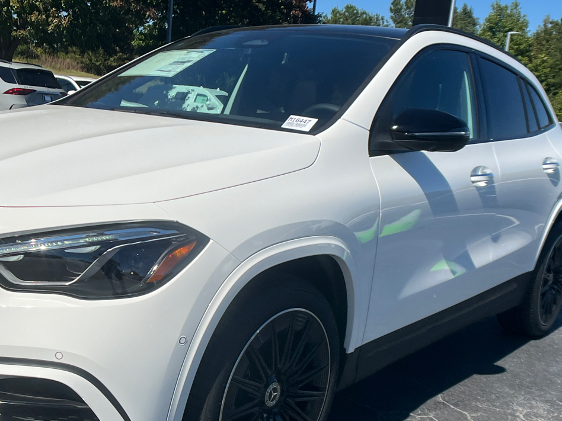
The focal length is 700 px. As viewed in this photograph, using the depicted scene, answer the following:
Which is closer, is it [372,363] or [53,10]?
[372,363]

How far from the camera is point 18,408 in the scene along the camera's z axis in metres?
1.87

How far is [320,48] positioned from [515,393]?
2.14m

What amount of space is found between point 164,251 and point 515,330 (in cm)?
354

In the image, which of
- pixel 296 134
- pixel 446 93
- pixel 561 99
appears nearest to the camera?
pixel 296 134

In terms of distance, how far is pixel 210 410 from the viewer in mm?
2088

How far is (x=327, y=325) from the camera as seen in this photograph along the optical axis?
2.57 meters

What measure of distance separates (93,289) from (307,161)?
955 mm

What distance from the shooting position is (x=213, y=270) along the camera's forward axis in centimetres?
199

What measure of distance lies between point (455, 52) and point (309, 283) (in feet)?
5.67

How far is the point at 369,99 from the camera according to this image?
2.87 m

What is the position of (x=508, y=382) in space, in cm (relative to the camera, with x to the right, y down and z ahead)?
(129, 98, 404)

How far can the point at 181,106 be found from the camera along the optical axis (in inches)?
124

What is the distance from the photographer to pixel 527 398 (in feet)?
12.6

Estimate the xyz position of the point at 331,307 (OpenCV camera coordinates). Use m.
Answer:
(0.19, 0.37, 2.65)

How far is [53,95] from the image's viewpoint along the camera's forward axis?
1424cm

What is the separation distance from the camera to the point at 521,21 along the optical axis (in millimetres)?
79116

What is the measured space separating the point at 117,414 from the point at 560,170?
354cm

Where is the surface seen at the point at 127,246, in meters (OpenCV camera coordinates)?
(-0.42, 0.10, 1.87)

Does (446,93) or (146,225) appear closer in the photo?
(146,225)

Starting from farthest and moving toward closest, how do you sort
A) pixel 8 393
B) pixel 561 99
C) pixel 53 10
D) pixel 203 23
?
pixel 561 99 > pixel 203 23 > pixel 53 10 > pixel 8 393

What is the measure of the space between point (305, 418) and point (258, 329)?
57cm
